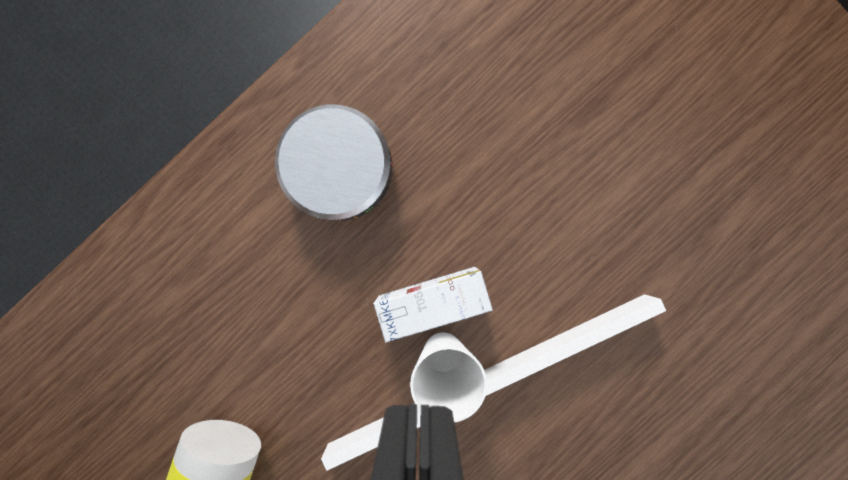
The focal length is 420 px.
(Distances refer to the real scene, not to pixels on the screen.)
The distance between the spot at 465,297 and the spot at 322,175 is 13.7 centimeters.
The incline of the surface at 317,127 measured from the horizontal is 0 degrees.
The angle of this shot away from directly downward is 1 degree.
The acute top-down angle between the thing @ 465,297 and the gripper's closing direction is 18 degrees.
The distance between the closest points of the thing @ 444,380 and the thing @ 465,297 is 0.9 centimeters.
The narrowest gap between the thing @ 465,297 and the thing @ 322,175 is 6.5 centimeters.
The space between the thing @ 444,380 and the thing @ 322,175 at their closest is 10.8 centimeters.
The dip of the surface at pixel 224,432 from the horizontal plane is 90 degrees.
